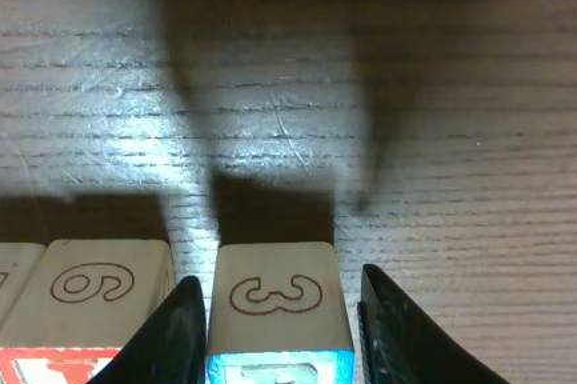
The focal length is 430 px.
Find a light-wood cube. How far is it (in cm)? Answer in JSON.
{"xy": [279, 318], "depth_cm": 8.7}
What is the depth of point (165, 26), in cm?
8.1
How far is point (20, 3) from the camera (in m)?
0.079
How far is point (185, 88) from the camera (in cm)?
8.8
